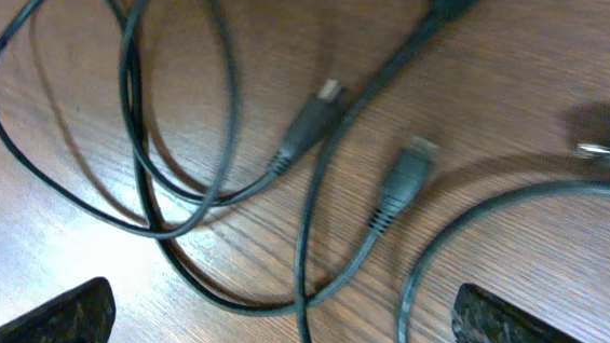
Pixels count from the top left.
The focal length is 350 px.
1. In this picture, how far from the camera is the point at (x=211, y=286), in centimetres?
The camera is separated from the point at (x=211, y=286) by 20.9 centimetres.
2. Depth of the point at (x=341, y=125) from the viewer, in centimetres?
The point at (x=341, y=125) lies at roughly 16.6 centimetres from the camera.
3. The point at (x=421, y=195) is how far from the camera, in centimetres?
The depth of the point at (x=421, y=195) is 15.7 centimetres.
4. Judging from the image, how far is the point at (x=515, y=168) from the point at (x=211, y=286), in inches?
The point at (x=211, y=286) lies at a distance from the point at (x=515, y=168) of about 6.7 inches.
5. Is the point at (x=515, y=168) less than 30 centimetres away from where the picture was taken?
yes
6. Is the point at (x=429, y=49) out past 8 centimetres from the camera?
yes
